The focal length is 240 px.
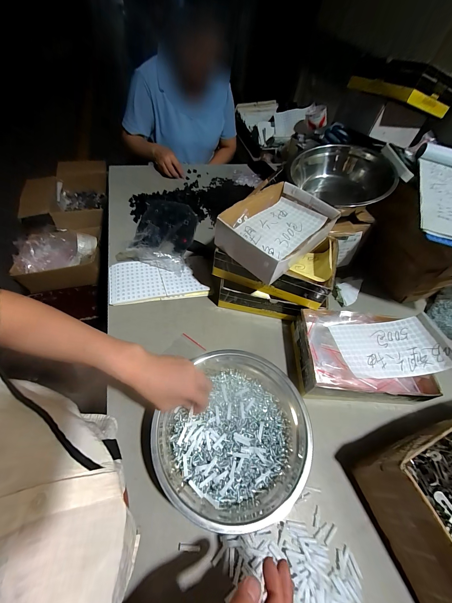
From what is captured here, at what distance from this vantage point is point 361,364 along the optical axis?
1.522 ft

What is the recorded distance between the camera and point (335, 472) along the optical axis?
0.419m

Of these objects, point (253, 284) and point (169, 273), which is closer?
point (253, 284)

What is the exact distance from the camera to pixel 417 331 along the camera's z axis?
0.515m

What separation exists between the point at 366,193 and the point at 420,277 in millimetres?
243

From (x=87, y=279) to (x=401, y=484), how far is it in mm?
1086

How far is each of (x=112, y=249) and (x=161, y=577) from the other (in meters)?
0.675

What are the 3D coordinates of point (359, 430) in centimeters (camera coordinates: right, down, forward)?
(25.9, 24.8, 46.6)

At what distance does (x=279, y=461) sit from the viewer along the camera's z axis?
401mm

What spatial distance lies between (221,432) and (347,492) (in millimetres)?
231

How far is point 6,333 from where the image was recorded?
0.312 m

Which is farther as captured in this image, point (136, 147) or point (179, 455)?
point (136, 147)

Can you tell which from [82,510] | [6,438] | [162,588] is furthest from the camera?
[162,588]

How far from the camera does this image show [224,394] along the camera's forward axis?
0.465 m

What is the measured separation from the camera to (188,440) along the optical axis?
0.401 m

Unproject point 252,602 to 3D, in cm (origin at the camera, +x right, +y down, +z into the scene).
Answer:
(2.6, 29.2, 23.5)

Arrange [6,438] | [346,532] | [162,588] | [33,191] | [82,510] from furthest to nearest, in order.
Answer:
[33,191]
[346,532]
[162,588]
[82,510]
[6,438]

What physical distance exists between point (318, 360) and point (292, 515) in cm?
25.9

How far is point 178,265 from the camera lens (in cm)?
65.1

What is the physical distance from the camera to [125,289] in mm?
592

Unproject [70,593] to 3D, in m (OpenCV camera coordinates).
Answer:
(-0.133, 0.249, 0.206)

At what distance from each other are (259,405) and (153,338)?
26.1 cm

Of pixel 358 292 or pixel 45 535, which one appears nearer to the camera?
pixel 45 535
